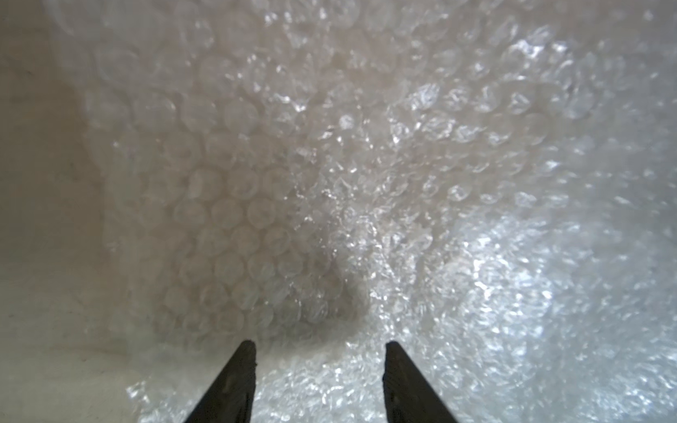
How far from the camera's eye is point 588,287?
5.10 inches

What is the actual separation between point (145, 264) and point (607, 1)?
7.28 inches

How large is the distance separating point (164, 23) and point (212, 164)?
0.136 feet

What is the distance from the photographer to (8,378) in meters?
0.093

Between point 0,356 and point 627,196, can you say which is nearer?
point 0,356

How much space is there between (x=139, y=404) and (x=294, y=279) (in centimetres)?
7.8

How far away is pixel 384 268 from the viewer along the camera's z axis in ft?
0.362

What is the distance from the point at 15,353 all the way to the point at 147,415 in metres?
0.051

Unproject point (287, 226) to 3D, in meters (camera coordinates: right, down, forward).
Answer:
(-0.019, 0.005, 0.099)

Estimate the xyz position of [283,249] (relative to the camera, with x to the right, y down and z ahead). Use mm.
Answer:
(-21, 13, 101)

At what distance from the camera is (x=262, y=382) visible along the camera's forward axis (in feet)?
0.368

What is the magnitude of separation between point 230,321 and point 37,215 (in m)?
0.072

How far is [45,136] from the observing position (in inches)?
3.09

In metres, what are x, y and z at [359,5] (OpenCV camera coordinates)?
(0.006, -0.062, 0.086)

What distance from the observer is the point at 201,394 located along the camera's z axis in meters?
0.108

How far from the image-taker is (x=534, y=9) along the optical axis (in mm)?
96

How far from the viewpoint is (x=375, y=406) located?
0.125 m

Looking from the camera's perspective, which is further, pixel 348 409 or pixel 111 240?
pixel 348 409

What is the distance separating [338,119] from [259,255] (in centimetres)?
5.4

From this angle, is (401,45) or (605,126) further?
(605,126)

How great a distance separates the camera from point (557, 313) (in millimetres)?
130
